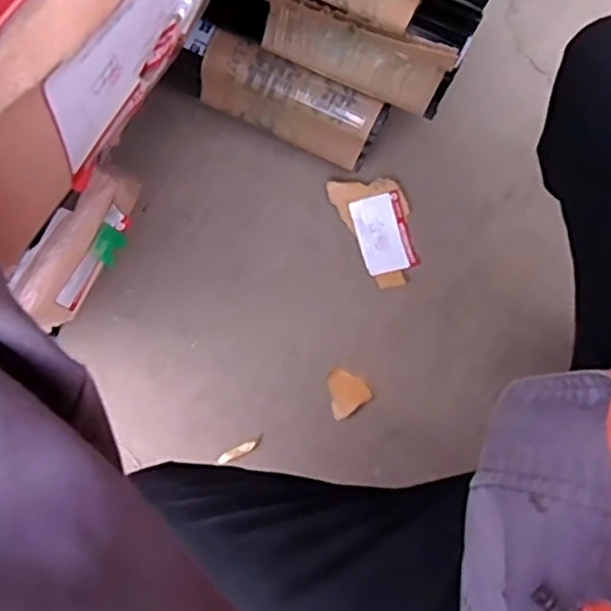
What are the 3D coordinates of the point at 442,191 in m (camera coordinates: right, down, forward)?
(0.166, -0.142, 0.792)

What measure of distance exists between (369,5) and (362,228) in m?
0.320

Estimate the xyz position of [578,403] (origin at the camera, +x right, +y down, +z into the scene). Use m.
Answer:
(0.130, 0.045, 0.325)

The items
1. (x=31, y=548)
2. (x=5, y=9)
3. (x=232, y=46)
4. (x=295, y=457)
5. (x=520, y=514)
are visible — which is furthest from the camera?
(x=295, y=457)

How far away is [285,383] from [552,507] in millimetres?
468

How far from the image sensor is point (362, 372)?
762 millimetres

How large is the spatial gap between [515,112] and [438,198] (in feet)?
0.511

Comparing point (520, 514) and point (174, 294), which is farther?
point (174, 294)

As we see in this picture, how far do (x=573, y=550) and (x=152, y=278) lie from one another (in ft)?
1.836

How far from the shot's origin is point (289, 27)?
2.027 feet

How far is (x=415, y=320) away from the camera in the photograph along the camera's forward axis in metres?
0.771

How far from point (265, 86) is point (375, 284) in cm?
26.3

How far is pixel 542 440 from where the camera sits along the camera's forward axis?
322 mm

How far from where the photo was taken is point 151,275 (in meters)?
0.752

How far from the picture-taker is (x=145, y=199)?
2.501 feet

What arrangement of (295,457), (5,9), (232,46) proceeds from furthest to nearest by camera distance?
1. (295,457)
2. (232,46)
3. (5,9)

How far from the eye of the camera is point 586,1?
33.25 inches

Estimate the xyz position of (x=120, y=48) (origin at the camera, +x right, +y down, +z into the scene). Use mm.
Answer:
(-64, -88, 210)

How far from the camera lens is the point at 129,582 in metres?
0.134

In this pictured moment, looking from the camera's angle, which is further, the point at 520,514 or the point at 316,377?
the point at 316,377

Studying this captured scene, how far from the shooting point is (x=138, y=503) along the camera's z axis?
15.7cm

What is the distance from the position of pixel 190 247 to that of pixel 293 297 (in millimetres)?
138

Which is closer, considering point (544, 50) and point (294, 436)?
point (294, 436)
